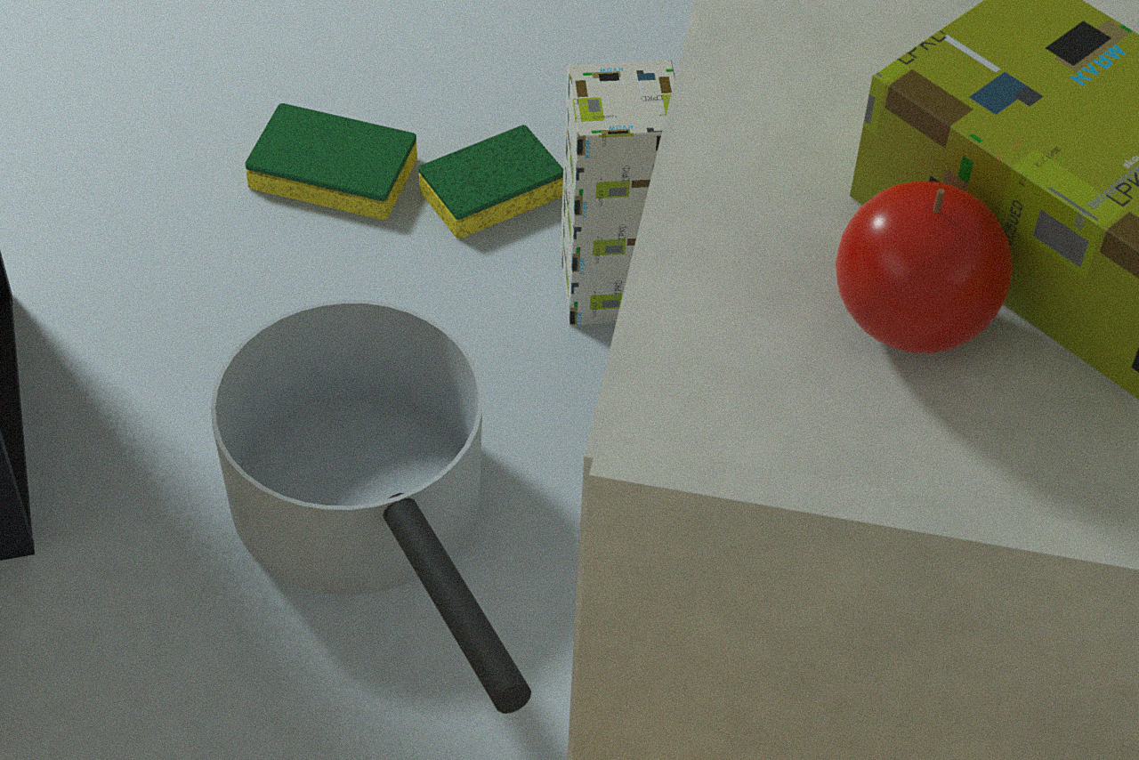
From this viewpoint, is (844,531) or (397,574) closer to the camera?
(844,531)

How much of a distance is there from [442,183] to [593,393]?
0.687 ft

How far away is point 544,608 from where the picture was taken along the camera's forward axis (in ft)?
4.232

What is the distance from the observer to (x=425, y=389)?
136.8cm

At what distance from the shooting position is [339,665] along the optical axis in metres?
1.259

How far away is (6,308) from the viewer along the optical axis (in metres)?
1.425

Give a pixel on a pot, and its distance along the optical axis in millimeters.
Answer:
[355, 442], 1366 millimeters

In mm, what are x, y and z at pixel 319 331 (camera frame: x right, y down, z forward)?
(-165, -32, 1339)

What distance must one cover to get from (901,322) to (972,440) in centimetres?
5.2

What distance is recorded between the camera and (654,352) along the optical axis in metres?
0.772

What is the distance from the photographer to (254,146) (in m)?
1.514

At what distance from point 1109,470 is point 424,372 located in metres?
0.682

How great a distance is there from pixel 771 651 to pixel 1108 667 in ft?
0.419

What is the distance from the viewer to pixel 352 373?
1376mm

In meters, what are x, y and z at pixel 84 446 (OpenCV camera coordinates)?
(-0.326, 0.044, 1.362)

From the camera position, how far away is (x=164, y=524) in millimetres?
1323

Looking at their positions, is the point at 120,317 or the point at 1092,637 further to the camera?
the point at 120,317
